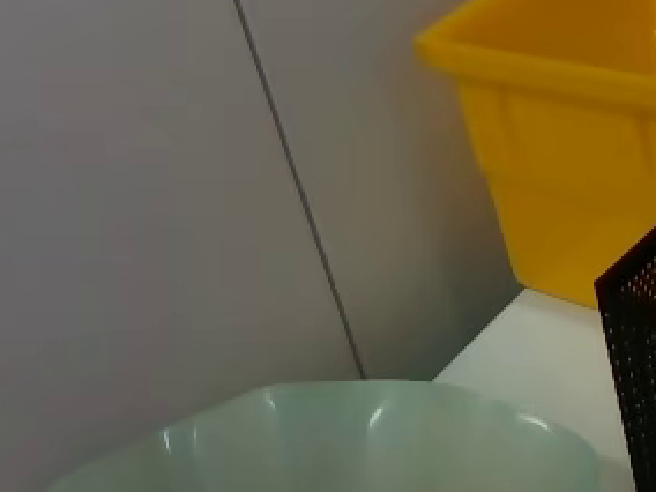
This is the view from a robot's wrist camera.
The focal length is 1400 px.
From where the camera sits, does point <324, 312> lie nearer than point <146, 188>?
no
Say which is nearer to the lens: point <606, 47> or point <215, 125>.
Point <215, 125> is closer to the camera.
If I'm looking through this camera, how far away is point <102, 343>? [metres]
Around 0.465 meters.
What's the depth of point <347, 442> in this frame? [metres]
Roughly 0.457 meters from the viewpoint.
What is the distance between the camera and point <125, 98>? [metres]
0.456 meters, roughly.
